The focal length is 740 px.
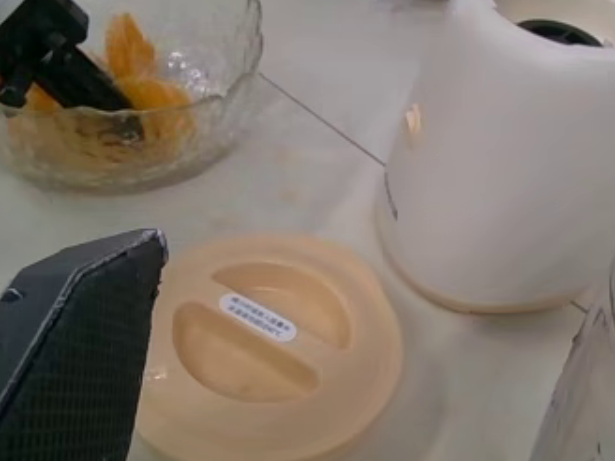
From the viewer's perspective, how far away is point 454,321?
1.237ft

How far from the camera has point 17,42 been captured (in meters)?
0.37

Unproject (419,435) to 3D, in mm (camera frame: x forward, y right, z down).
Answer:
(326, 50, 91)

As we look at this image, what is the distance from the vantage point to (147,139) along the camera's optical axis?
39.8cm

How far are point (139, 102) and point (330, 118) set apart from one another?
129mm

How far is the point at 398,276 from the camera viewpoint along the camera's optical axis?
395 millimetres

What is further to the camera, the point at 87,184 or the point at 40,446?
the point at 87,184

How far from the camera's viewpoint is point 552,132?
0.31m

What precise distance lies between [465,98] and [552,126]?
0.04 metres

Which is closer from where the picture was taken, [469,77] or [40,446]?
[40,446]

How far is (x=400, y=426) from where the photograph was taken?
32.9cm

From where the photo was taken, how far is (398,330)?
34.7 cm

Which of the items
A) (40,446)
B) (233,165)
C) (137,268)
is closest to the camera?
(40,446)

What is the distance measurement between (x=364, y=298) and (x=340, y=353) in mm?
39

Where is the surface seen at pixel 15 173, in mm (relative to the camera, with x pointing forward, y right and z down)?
(419, -163, -32)

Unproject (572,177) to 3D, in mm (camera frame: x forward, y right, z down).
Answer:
(325, 119, -24)

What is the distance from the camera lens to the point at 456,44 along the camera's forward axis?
0.32 m

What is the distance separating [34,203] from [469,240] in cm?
23.2

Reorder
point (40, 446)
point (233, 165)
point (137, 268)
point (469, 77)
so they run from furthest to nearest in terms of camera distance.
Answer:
point (233, 165)
point (469, 77)
point (137, 268)
point (40, 446)

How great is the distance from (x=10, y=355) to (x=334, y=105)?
457 mm

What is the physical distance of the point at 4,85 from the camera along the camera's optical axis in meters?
0.38

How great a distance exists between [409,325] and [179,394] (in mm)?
124
